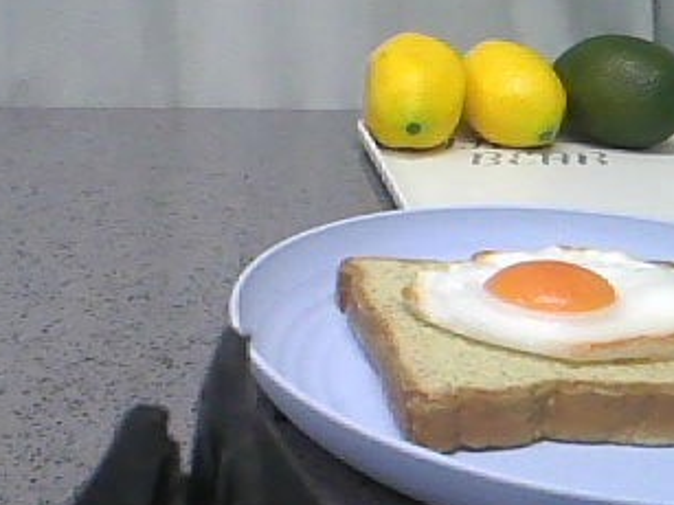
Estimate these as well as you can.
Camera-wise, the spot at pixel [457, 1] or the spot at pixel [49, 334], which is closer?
spot at pixel [49, 334]
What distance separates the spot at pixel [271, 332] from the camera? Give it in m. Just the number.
0.374
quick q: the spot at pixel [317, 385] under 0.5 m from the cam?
yes
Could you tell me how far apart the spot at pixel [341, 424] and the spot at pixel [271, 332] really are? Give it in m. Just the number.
0.098
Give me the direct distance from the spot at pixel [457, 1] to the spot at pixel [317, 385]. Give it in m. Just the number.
0.482
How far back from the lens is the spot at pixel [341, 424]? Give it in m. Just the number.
0.280
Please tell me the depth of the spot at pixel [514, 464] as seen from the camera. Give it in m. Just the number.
0.319
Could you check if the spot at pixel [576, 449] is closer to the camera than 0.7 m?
yes
